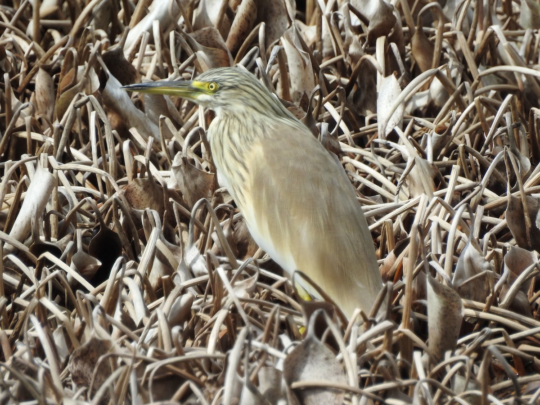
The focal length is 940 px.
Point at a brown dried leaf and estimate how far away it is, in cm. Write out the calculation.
Location: (442, 318)
Edge pixels: (440, 359), (442, 284)
Span in pixels = sqrt((442 - 440)**2 + (359 - 284)**2) = 75 px
Real span ~ 5.7 cm
Distance = focal length * real span / span in pixels = 940 * 5.7 / 75 = 71.4 cm
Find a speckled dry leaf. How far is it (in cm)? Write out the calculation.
Location: (32, 204)
Edge pixels: (9, 252), (48, 171)
Span in pixels = sqrt((48 - 9)**2 + (252 - 171)**2) = 90 px
Real span ~ 8.0 cm
Distance = focal length * real span / span in pixels = 940 * 8.0 / 90 = 83.6 cm
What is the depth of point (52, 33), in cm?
112.8
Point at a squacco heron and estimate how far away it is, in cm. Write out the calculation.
Location: (284, 186)
Edge pixels: (202, 74), (372, 303)
Span in pixels = sqrt((372 - 202)**2 + (303 - 74)**2) = 285 px
Real span ~ 25.5 cm
Distance = focal length * real span / span in pixels = 940 * 25.5 / 285 = 84.1 cm
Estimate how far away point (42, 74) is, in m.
1.008
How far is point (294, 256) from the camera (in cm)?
82.7
